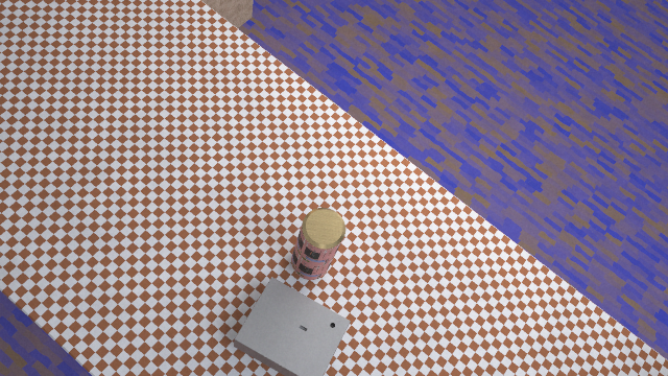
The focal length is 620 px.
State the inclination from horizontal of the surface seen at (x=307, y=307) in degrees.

0

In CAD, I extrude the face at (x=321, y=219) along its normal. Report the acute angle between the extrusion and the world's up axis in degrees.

0

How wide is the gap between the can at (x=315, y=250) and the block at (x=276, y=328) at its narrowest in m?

0.031

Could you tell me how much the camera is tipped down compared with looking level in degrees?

63

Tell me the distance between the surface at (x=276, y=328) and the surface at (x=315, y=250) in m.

0.115

